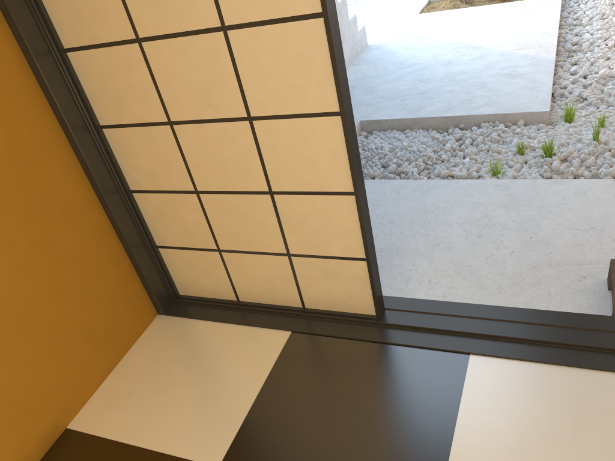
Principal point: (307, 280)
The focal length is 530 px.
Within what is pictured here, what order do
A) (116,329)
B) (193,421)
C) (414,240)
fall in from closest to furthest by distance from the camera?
(193,421) < (116,329) < (414,240)

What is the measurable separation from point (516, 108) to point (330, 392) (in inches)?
96.0

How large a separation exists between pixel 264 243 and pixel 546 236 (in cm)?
130

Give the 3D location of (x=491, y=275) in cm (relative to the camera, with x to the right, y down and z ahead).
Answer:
(78, -2, 224)

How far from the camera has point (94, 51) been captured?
65.4 inches

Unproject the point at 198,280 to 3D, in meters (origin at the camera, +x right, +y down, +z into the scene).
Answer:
(-0.46, 0.00, 2.22)

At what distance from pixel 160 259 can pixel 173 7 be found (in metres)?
1.02

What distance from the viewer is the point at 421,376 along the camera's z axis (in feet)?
5.70

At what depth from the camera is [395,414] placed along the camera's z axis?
1644 millimetres

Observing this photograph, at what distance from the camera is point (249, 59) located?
1.49 m

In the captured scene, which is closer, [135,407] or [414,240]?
[135,407]

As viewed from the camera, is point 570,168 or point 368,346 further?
point 570,168

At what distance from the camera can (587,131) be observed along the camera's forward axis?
3.04 metres

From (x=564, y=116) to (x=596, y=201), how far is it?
954mm

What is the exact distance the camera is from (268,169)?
1.71m

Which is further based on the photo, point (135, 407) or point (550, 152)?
point (550, 152)

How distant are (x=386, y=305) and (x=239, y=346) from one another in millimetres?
583

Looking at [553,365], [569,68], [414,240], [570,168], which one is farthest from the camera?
[569,68]

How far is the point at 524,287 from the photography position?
84.4 inches

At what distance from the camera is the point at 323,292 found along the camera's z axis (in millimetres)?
1987

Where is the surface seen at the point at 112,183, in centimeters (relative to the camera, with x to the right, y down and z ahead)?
(-72, -36, 195)

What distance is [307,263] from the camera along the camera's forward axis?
1.92 m

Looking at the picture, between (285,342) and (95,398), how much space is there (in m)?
0.74
